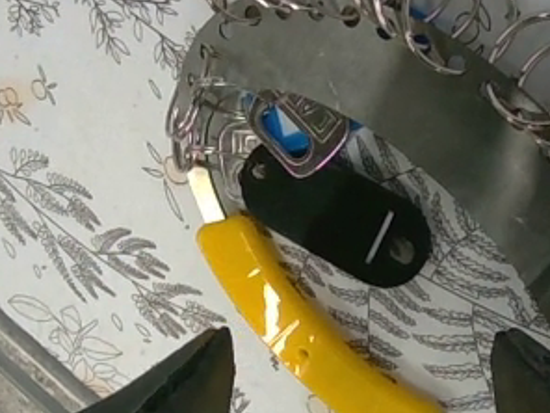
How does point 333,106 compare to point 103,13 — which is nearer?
point 333,106

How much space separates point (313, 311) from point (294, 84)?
0.191ft

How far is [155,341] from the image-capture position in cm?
22.1

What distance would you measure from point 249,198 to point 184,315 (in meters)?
0.050

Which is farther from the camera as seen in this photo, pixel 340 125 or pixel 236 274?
pixel 236 274

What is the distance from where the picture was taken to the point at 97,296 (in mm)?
230

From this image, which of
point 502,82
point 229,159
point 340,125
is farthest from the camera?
point 229,159

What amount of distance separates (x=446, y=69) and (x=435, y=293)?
0.052 m

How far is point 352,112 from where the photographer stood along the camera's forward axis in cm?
15.4

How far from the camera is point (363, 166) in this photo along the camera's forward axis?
6.55 inches

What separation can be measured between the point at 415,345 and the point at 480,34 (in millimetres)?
73

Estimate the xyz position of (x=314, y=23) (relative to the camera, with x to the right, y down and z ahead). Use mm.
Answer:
(9, -38, 154)

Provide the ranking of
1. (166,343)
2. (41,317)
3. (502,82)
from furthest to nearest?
(41,317)
(166,343)
(502,82)

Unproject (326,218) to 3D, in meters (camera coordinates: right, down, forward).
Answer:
(0.012, 0.003, 0.170)

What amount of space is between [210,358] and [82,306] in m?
0.117

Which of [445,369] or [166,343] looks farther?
[166,343]

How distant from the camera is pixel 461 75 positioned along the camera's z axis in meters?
0.140

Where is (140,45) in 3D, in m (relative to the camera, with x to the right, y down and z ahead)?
(-0.034, -0.041, 0.195)

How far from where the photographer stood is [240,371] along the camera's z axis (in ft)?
0.673

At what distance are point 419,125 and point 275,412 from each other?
97 millimetres

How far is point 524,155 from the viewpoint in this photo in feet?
0.448

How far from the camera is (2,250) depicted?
0.821ft

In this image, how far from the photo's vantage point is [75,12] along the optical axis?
0.671 feet
